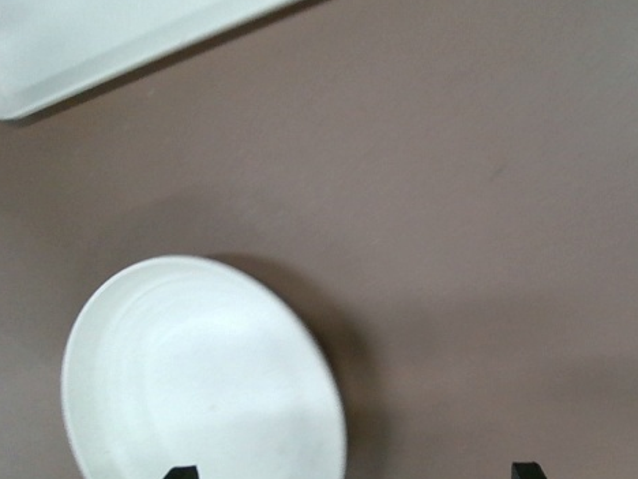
(1) Quick one: lateral offset from the jaws to the plate at [192, 367]? (Unit: cm) Answer in JSON. Count right as positive.
Solution: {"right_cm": -11.1}
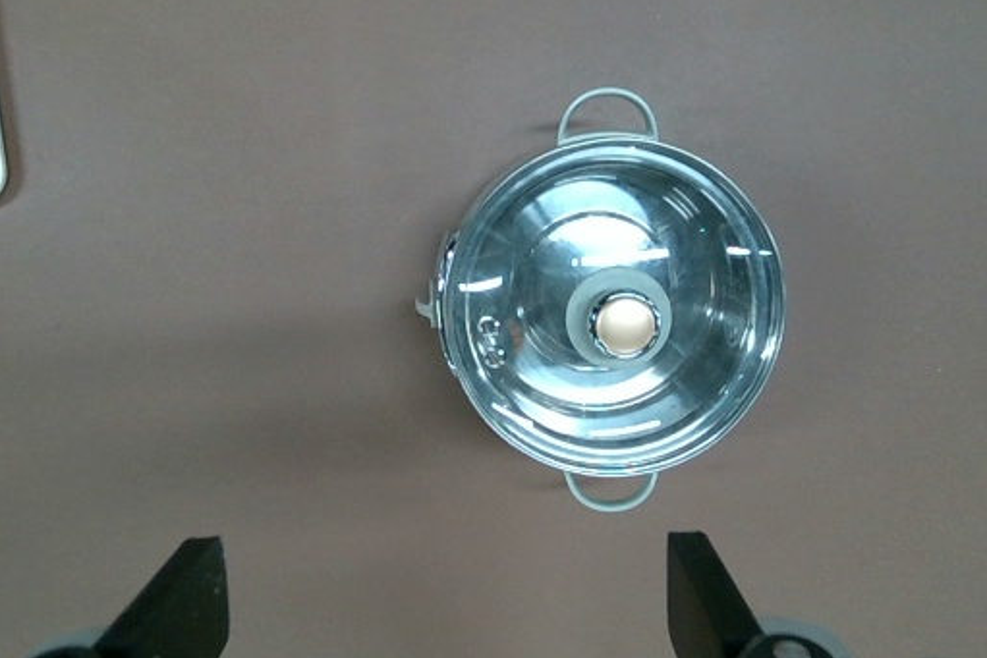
(2) Quick one: lateral offset from the jaws to the pot at [605, 300]? (Unit: cm) Answer in JSON. Count right as positive.
Solution: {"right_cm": 8.4}
